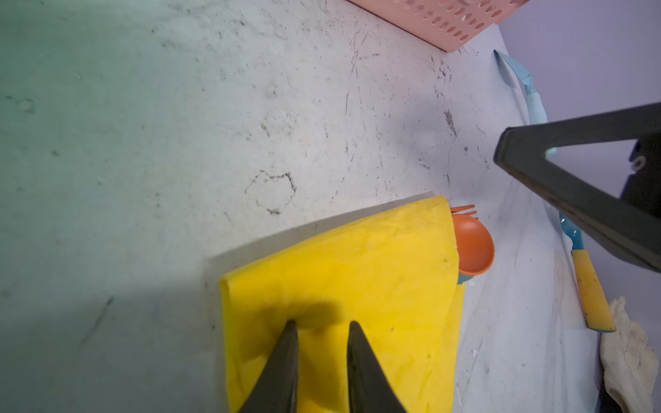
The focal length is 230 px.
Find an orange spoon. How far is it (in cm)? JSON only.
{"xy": [476, 248], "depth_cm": 16.9}
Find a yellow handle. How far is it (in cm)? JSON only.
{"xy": [600, 320], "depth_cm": 30.9}
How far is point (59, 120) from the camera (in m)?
0.076
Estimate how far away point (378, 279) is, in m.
0.120
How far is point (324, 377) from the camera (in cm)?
9.9
